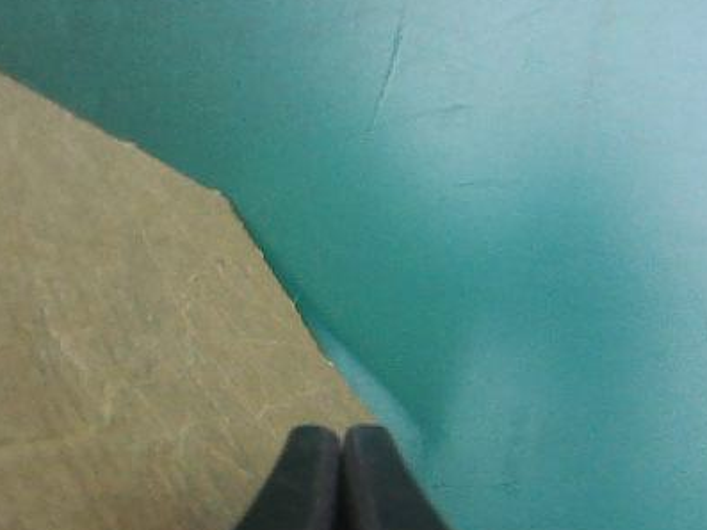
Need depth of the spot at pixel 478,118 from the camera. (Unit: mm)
Around 244 mm
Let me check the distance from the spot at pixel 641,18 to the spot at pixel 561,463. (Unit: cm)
Around 12.2 cm
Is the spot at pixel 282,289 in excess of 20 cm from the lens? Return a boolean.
True
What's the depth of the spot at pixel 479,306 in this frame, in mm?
Around 250 mm
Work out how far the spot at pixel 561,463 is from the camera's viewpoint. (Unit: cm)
Around 25.1 cm
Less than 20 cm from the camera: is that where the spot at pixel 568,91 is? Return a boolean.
False
